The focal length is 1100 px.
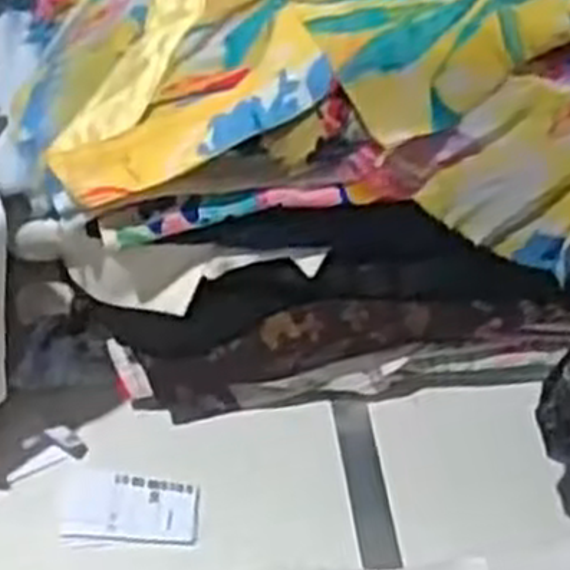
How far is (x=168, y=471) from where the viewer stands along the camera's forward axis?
597 mm

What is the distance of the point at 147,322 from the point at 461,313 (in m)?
0.18

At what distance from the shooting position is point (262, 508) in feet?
1.92

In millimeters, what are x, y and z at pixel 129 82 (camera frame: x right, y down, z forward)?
(-76, -97, 542)

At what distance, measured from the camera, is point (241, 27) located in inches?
21.41

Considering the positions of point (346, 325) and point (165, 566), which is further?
point (346, 325)

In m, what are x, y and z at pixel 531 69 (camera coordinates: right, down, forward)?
(0.114, -0.098, 0.540)

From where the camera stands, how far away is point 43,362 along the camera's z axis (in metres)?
0.62

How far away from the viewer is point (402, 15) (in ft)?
1.73

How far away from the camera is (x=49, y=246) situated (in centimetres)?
59.4

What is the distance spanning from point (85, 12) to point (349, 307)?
0.695 ft

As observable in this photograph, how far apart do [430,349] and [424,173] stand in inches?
4.82

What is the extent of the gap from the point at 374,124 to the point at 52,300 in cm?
22.2

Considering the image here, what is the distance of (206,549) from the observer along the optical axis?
557 millimetres

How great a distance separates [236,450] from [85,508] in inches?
3.75

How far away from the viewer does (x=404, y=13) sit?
52.8cm

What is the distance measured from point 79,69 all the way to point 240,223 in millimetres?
110

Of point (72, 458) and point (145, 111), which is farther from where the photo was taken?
point (72, 458)

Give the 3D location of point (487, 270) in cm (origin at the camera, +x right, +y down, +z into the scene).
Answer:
(11.2, -0.7, 62.7)

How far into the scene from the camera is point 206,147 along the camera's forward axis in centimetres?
52.5
